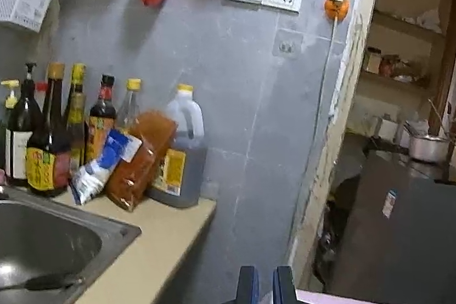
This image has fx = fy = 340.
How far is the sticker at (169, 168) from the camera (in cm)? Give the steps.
Actual size ~ 9.3 cm
Endpoints: (165, 193), (173, 149)
Apparent size = sqrt((173 - 165)**2 + (193 - 149)**2) = 45 px
Distance from the camera = focal length * actual size / apparent size = 340 * 9.3 / 45 = 70.3 cm
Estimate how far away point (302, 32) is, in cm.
67.8
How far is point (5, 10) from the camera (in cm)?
47.1
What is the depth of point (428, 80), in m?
1.892
